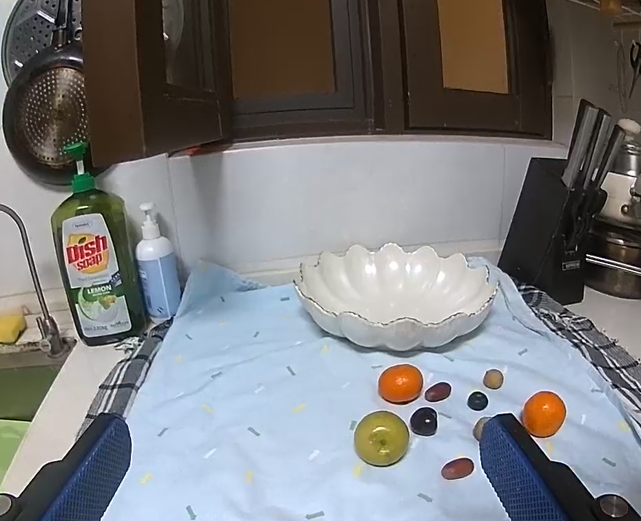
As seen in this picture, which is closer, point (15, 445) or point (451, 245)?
point (15, 445)

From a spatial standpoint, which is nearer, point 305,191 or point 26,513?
point 26,513

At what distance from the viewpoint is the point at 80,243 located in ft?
1.681

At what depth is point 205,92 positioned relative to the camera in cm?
52.8

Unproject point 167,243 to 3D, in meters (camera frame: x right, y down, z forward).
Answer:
(-0.229, -0.028, 0.606)

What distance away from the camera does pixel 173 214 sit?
64.5 cm

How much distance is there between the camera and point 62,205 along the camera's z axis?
0.511 meters

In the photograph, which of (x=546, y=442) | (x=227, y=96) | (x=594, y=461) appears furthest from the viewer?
(x=227, y=96)

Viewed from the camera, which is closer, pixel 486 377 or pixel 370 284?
pixel 486 377

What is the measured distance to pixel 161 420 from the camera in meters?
0.397

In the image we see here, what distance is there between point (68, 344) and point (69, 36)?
1.576ft

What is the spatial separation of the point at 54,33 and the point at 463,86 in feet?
2.387

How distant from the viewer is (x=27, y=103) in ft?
1.620

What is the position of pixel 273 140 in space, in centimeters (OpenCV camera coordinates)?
(-7.6, -20.0, 68.6)

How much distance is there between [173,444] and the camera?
36.3 centimetres

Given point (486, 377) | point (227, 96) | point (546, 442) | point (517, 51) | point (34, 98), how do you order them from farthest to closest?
1. point (517, 51)
2. point (227, 96)
3. point (34, 98)
4. point (486, 377)
5. point (546, 442)

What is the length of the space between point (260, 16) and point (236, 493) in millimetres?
776

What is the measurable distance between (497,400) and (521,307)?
247 millimetres

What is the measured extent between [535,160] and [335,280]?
15.19 inches

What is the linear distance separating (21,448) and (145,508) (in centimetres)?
19.5

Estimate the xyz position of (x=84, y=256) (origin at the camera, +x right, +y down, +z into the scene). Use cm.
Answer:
(-32.3, -1.0, 51.8)

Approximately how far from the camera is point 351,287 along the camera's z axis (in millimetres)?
675

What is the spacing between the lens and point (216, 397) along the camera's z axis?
43.8 cm
